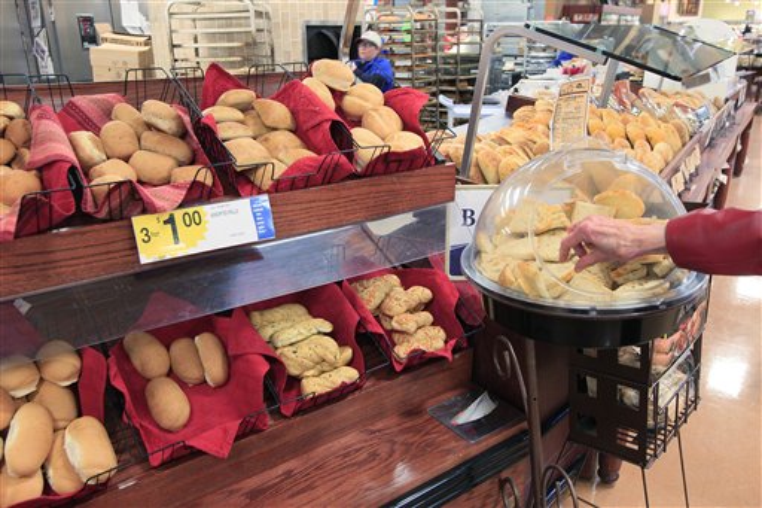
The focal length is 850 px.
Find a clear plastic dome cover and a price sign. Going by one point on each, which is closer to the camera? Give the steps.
Clear plastic dome cover: at (546, 221), depth ≈ 175.2 cm
Price sign: at (203, 228), depth ≈ 147.3 cm
Depths: 147.3 < 175.2
Closer to the camera: price sign
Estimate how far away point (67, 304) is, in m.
1.40
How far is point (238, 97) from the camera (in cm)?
179.6
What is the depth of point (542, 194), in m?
1.85
